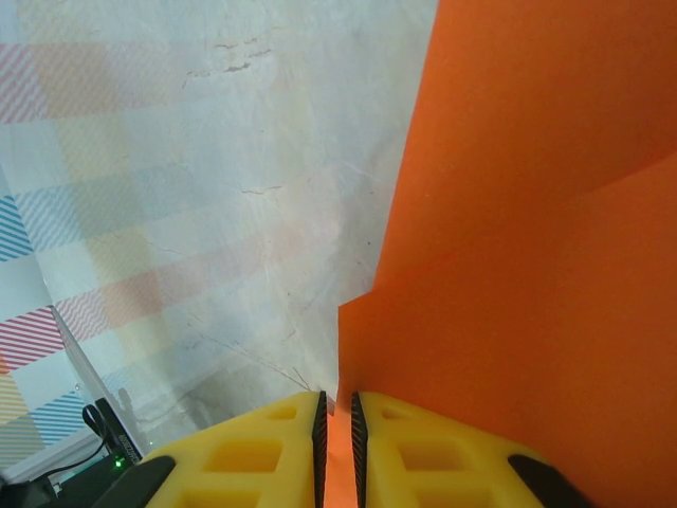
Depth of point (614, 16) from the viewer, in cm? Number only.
4.0
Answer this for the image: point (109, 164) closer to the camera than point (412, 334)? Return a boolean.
false
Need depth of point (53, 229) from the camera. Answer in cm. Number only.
35.0
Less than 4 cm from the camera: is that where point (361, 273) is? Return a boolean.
false
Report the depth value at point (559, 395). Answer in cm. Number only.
5.8
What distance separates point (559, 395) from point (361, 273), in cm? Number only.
3.8
